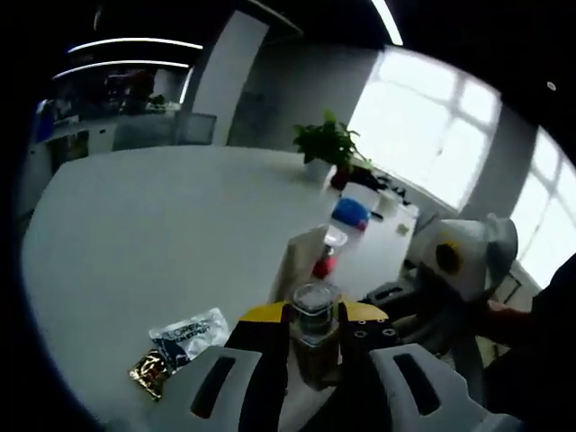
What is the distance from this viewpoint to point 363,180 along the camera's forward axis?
3.813 feet

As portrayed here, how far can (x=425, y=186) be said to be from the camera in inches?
72.49

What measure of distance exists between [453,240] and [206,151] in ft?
3.539

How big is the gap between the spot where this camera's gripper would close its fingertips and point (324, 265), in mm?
92

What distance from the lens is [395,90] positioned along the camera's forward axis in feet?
5.626

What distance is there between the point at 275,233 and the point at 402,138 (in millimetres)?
2062

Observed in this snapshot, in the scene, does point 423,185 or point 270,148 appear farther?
point 270,148

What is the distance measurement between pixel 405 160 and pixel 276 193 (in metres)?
1.825

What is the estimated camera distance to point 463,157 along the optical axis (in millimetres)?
1498

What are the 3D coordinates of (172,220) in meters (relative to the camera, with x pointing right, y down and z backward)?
(-0.310, -0.004, -0.359)

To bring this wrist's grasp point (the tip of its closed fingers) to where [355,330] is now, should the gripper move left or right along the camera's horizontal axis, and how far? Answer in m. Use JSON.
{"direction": "right", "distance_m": 0.024}

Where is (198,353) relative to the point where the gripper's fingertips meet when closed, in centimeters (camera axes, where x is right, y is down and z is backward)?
(-13.5, 11.5, -4.4)

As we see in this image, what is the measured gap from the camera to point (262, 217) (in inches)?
20.08

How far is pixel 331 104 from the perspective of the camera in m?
2.138

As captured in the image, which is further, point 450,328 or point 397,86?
point 397,86

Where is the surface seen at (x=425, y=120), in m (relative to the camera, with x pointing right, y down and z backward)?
(1.342, -1.159, -1.642)

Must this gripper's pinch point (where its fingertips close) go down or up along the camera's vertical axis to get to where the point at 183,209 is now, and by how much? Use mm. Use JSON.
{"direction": "up", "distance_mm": 82}

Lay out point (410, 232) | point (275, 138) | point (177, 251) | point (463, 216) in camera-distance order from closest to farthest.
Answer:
1. point (177, 251)
2. point (410, 232)
3. point (463, 216)
4. point (275, 138)

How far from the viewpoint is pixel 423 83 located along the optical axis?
59.05 inches

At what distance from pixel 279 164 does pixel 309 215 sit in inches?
23.01

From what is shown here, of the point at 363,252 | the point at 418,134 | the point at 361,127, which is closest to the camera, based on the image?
the point at 363,252

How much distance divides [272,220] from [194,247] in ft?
0.764

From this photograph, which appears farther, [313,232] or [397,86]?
[397,86]

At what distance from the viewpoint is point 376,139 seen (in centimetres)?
201.5

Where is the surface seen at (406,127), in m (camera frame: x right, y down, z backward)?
(1.137, -1.086, -1.788)

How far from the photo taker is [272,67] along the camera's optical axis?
2345 mm

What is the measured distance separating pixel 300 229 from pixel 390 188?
1.071m
